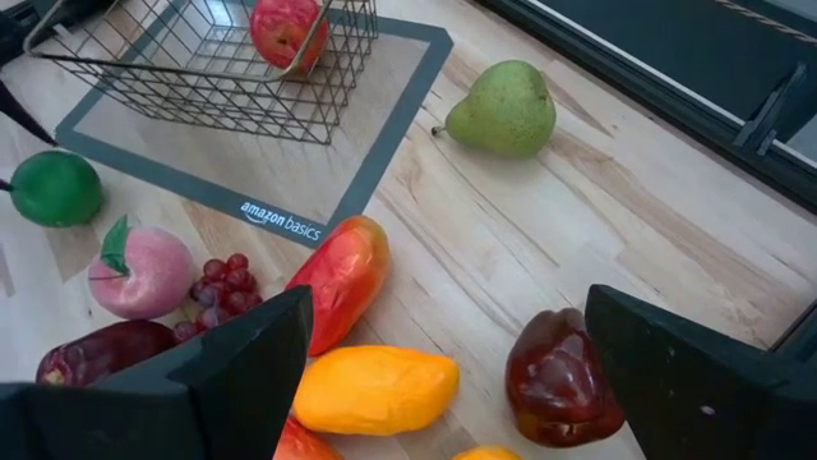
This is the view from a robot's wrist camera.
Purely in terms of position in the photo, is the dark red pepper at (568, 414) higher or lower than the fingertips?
lower
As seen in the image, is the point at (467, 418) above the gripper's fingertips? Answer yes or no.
no
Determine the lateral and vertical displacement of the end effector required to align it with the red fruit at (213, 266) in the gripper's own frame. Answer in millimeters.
177 mm to the left, 92 mm down
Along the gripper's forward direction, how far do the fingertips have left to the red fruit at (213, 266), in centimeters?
21.8 cm
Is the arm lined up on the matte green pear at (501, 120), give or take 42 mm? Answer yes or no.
no
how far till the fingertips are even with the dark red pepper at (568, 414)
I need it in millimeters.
88 mm
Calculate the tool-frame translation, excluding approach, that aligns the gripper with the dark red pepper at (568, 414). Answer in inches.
3.0 in to the right, 4.8 in down
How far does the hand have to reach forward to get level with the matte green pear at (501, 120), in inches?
10.1 in
